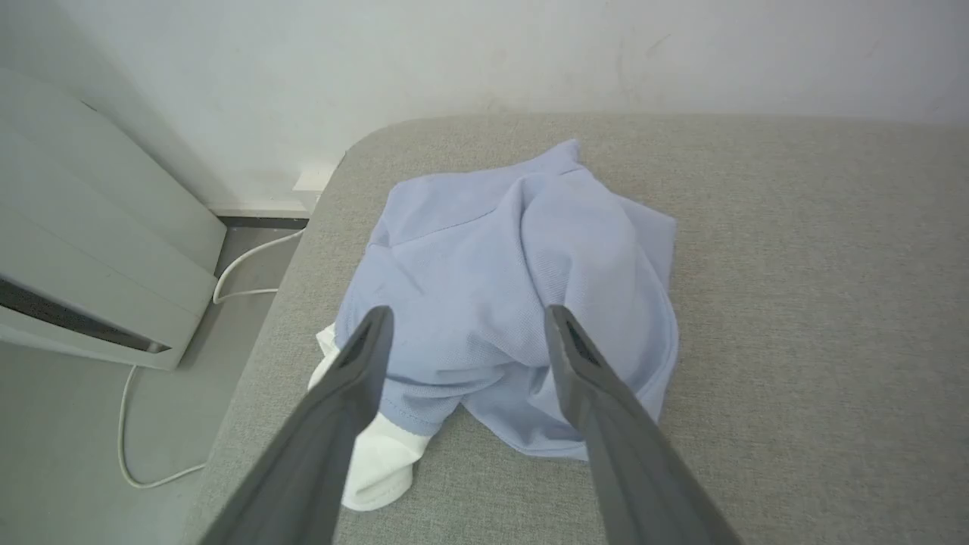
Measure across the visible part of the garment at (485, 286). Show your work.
True span ≈ 20.2 cm
Edges: (358, 267), (674, 316)
Apparent span = √((674 − 358)² + (316 − 267)²) = 320 px
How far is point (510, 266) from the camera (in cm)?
19.8
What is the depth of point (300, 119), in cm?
61.8
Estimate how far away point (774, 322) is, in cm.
22.5
